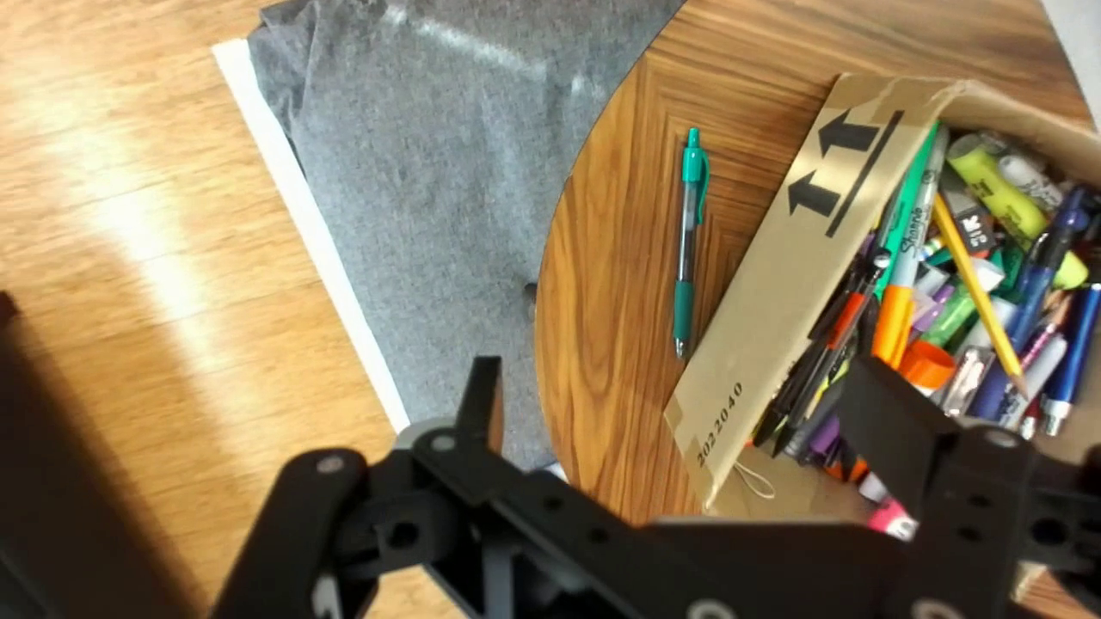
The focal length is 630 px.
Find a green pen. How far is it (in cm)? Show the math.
Pixel: (693, 164)
Opposite edges: (684, 358), (698, 129)
Size in pixels = √((698 − 684)² + (358 − 129)²) = 229 px
Actual size ≈ 14.3 cm
Depth = focal length × actual size ÷ size in pixels = 630 × 14.3 ÷ 229 = 39.3 cm
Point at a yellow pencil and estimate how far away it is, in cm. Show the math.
Pixel: (1011, 364)
Opposite edges: (934, 199), (1024, 393)
Size in pixels = √((1024 − 934)² + (393 − 199)²) = 214 px
Actual size ≈ 11.6 cm
Depth = focal length × actual size ÷ size in pixels = 630 × 11.6 ÷ 214 = 34.1 cm
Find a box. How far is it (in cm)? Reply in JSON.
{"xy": [881, 113], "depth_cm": 29.0}
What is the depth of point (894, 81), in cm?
29.3
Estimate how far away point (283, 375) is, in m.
1.49
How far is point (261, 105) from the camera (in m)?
0.89
